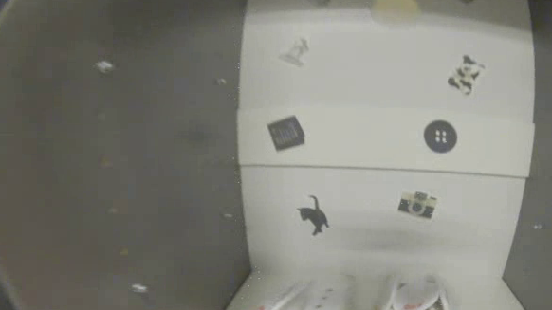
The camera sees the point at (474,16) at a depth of 0.287 metres.
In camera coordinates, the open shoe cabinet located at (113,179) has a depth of 0.175 metres.
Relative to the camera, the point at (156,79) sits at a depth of 0.215 metres.
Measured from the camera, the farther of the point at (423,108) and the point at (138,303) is the point at (423,108).
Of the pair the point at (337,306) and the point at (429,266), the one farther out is the point at (429,266).
